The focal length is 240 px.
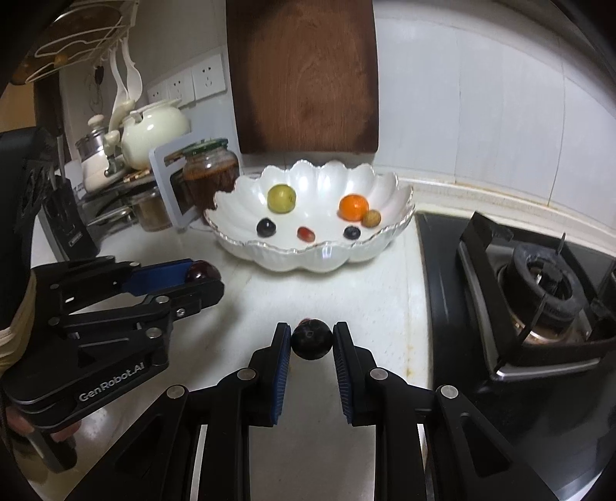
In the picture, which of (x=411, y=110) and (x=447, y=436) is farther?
(x=411, y=110)

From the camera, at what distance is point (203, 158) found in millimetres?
326

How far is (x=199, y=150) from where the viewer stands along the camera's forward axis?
1.025 ft

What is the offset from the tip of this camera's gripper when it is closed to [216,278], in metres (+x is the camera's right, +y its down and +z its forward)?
(-0.064, -0.028, 0.020)

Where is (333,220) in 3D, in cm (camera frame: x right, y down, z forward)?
(3.3, -6.8, 35.8)

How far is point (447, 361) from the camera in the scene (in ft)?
0.56

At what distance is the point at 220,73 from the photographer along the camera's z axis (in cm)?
33.5

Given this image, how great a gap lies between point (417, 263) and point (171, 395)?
0.28 meters

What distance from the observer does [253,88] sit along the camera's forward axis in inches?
13.10

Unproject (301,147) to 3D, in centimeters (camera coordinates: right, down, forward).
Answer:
(-1.8, -21.1, 38.8)

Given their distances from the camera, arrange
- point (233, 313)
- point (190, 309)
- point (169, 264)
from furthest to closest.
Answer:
point (233, 313) > point (169, 264) > point (190, 309)

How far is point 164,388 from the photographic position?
0.17 m

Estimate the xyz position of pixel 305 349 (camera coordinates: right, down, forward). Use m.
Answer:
(-0.003, 0.043, 0.115)

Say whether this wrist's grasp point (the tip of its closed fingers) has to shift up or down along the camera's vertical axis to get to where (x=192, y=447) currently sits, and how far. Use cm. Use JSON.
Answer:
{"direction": "down", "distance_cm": 2.0}

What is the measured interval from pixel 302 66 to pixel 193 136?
9.71 inches

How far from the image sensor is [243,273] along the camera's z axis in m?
0.29

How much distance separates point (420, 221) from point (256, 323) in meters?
0.29

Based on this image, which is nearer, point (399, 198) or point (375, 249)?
point (375, 249)

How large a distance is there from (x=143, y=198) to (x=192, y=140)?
0.492 ft

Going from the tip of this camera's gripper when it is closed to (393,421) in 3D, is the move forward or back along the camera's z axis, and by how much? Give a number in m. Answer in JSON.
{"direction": "back", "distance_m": 0.076}

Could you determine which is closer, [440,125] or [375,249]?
[375,249]

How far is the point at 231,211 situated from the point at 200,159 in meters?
0.11

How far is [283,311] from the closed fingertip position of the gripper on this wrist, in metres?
0.12

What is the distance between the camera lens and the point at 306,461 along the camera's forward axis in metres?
0.12

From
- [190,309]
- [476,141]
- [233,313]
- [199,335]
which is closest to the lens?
[190,309]

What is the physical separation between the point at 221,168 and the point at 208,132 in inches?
7.03

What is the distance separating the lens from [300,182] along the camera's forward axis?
417mm
